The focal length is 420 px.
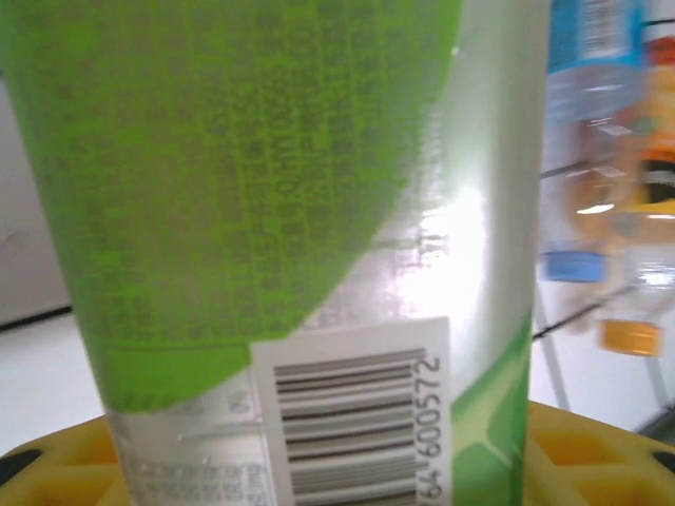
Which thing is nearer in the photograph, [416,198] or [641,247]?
[416,198]

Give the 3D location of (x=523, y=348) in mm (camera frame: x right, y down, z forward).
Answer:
(27, 13, 60)

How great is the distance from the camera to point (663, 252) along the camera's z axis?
0.25 m

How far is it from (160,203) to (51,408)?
164 millimetres

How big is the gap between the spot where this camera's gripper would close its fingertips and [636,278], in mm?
246

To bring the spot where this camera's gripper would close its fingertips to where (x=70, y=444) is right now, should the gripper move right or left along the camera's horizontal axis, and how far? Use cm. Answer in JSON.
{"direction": "left", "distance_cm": 4.3}

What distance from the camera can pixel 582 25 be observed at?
225 mm

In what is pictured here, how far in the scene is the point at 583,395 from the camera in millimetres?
285

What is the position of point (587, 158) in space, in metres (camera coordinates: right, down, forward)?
(0.162, -0.062, 0.265)

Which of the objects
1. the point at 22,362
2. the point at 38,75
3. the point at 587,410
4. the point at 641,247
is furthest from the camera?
the point at 587,410

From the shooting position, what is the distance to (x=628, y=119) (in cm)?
25.2

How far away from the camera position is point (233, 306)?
0.05 meters

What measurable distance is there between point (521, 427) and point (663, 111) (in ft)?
0.94

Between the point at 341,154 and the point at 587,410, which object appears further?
the point at 587,410

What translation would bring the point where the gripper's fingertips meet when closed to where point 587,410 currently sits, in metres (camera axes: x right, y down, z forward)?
(0.174, 0.073, 0.193)

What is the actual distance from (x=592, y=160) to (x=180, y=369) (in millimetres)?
291

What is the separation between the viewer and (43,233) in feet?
0.56

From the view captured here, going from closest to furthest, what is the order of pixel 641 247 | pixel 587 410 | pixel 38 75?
pixel 38 75
pixel 641 247
pixel 587 410

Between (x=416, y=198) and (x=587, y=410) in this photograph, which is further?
(x=587, y=410)

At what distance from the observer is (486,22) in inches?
1.91

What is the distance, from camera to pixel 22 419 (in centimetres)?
16.2

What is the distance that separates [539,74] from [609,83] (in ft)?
0.73

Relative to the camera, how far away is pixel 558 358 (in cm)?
27.8

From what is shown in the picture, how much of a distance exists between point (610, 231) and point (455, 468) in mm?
263

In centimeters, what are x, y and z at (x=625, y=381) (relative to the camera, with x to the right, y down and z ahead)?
(21.4, 9.3, 30.4)

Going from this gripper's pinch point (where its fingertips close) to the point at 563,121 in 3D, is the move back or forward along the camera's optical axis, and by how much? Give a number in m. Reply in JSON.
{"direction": "forward", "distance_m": 0.157}

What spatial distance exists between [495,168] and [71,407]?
188 millimetres
